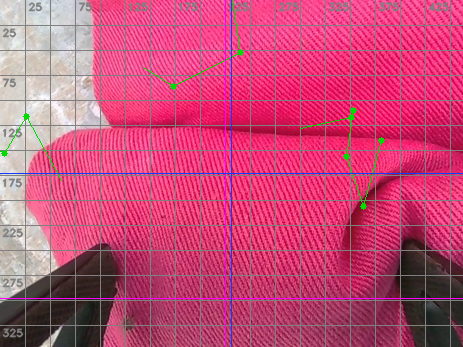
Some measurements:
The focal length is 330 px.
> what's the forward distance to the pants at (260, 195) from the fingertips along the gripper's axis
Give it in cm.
1.1 cm
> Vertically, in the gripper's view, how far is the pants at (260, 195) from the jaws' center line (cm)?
Up 1.6 cm
